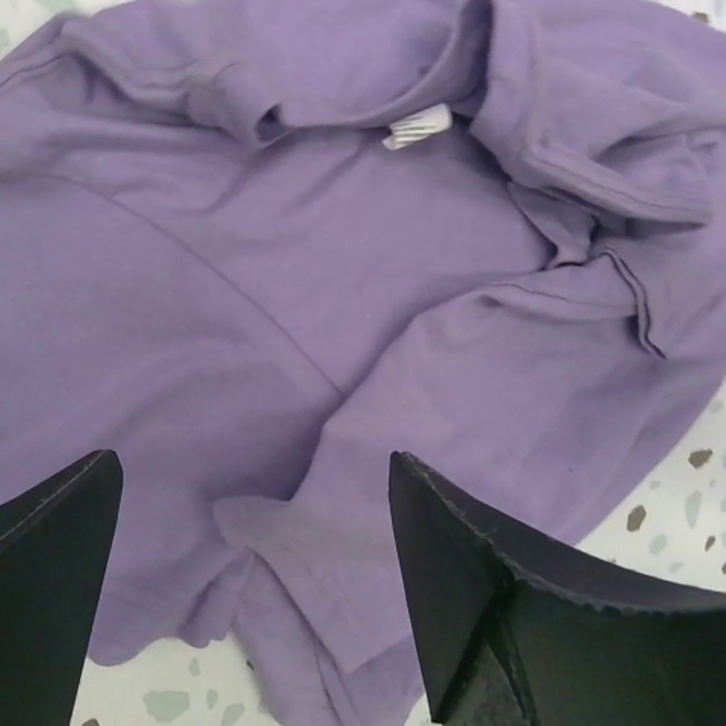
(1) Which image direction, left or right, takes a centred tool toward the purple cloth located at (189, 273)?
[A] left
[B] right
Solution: [A] left
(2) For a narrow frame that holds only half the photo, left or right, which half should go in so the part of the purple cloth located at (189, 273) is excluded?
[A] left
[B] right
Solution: [B] right
